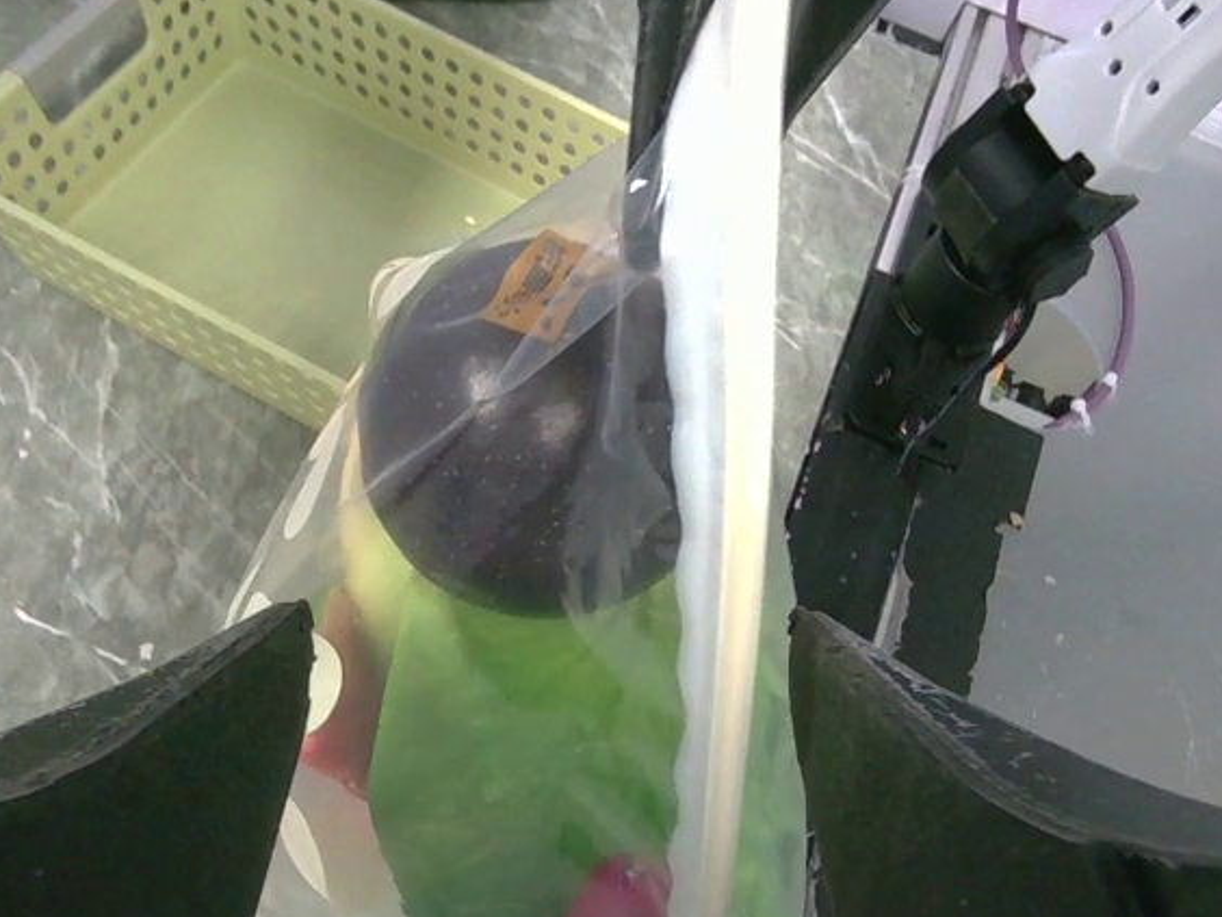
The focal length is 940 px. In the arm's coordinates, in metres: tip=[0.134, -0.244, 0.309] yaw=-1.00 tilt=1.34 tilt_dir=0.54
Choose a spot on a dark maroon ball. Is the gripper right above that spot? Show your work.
Dark maroon ball: at (516, 423)
Spot straight below the gripper: (548, 625)
Error right in the image ≈ -0.009 m
Error up in the image ≈ 0.018 m
Image right, in the arm's axes = (cos(yaw), sin(yaw)) = (cos(-1.00), sin(-1.00)) = (0.540, -0.841)
Image up, in the arm's axes = (-sin(yaw), cos(yaw)) = (0.841, 0.540)
Move = error right * image right + error up * image up = -0.009 * (0.540, -0.841) + 0.018 * (0.841, 0.540) = (0.010, 0.017) m
New position = tip + move = (0.134, -0.244) + (0.010, 0.017) = (0.144, -0.227) m
Distance to move = sqrt(0.010^2 + 0.017^2) = 0.01972 m
Lined up (within 0.02 m)? 0.01972 < 0.02, so yes
